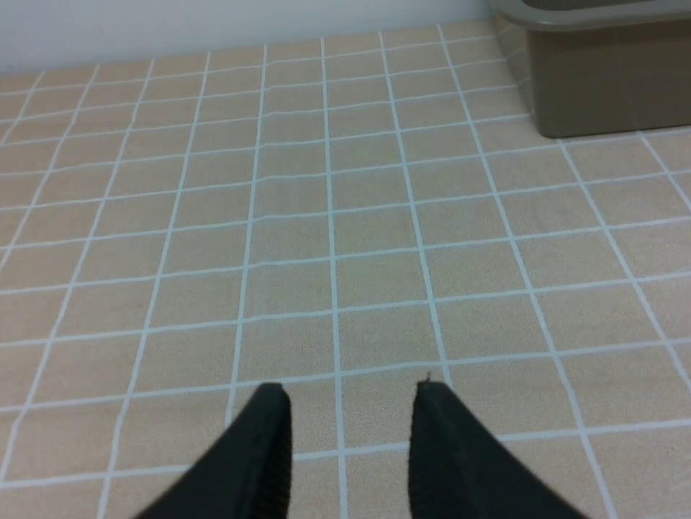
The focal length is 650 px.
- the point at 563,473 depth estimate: 9.5 inches
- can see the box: true
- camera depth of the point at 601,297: 12.0 inches
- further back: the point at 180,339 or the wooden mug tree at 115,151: wooden mug tree not found
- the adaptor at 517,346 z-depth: not in frame
